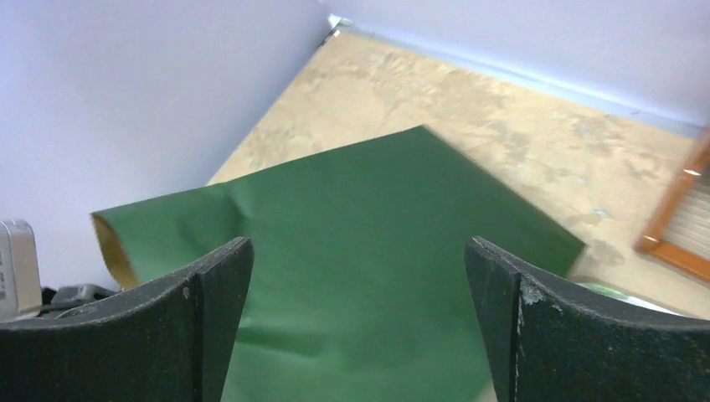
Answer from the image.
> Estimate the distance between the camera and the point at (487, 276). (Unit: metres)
0.123
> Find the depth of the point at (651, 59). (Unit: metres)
0.414
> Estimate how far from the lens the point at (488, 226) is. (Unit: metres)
0.403
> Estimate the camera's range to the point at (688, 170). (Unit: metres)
0.382
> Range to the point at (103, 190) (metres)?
0.562
